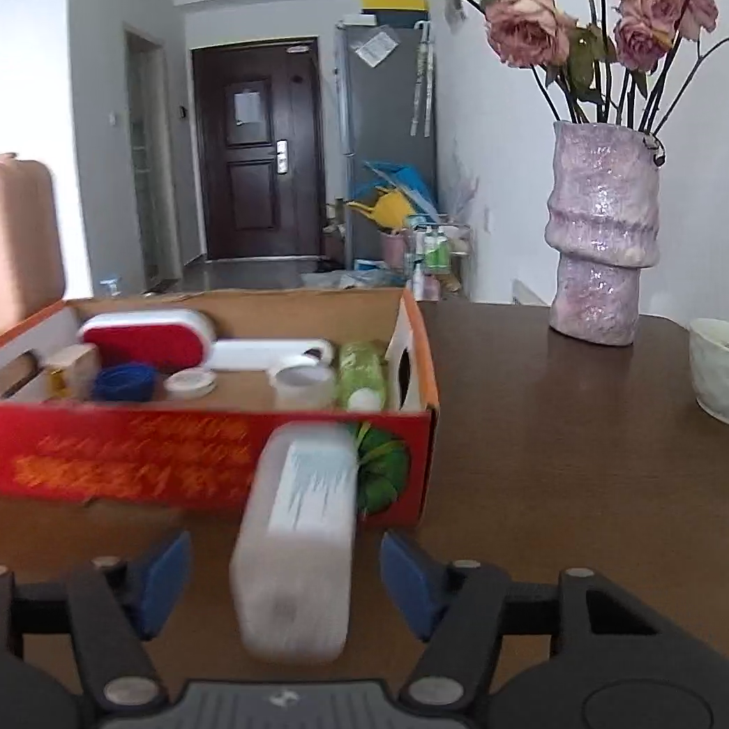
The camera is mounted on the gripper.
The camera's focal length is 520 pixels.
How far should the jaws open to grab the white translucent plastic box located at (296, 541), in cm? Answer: 3.9 cm, roughly.
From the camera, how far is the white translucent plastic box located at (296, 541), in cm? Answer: The depth is 17.0 cm.
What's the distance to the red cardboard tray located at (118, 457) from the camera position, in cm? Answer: Depth: 26.3 cm.
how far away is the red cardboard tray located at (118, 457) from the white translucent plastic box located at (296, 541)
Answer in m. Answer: It's about 0.132 m.
